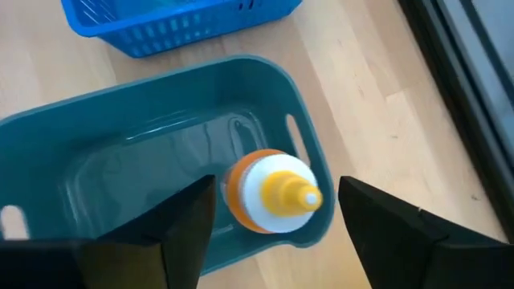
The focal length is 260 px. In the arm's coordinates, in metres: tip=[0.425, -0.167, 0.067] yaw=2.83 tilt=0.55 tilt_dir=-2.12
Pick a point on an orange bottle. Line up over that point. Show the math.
Orange bottle: at (271, 191)
Spot straight below the gripper: (281, 187)
Gap right in the picture ≈ -0.009 m
Gap up in the picture ≈ -0.001 m
Picture right, in the arm's axes = (cos(yaw), sin(yaw)) = (cos(2.83), sin(2.83)) = (-0.952, 0.307)
Picture up, in the arm's axes = (-sin(yaw), cos(yaw)) = (-0.307, -0.952)
Move = gap right · picture right + gap up · picture up = -0.009 · (-0.952, 0.307) + (-0.001) · (-0.307, -0.952) = (0.009, -0.002) m
New position = tip + move = (0.425, -0.167) + (0.009, -0.002) = (0.434, -0.169) m
Length of the move = √(0.009² + (-0.002)²) = 0.009 m
Already lined up (within 0.02 m)? 0.009 < 0.02, so yes
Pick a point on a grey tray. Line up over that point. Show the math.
Grey tray: at (97, 152)
Spot straight below the gripper: (281, 187)
Gap right in the picture ≈ -0.104 m
Gap up in the picture ≈ 0.022 m
Picture right, in the arm's axes = (cos(yaw), sin(yaw)) = (cos(2.83), sin(2.83)) = (-0.952, 0.307)
Picture up, in the arm's axes = (-sin(yaw), cos(yaw)) = (-0.307, -0.952)
Move = gap right · picture right + gap up · picture up = -0.104 · (-0.952, 0.307) + 0.022 · (-0.307, -0.952) = (0.092, -0.053) m
New position = tip + move = (0.425, -0.167) + (0.092, -0.053) = (0.517, -0.220) m
Length of the move = √(0.092² + (-0.053)²) = 0.106 m
Already lined up (within 0.02 m)? 0.106 ≥ 0.02, so no
